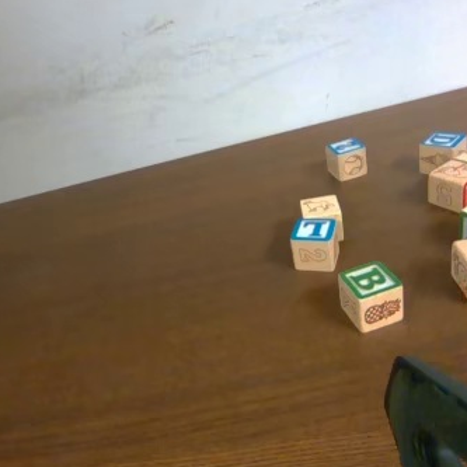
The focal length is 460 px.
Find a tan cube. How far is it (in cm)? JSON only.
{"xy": [456, 180], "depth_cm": 36.2}
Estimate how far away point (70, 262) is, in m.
0.480
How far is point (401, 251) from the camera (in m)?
0.357
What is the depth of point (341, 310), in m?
0.323
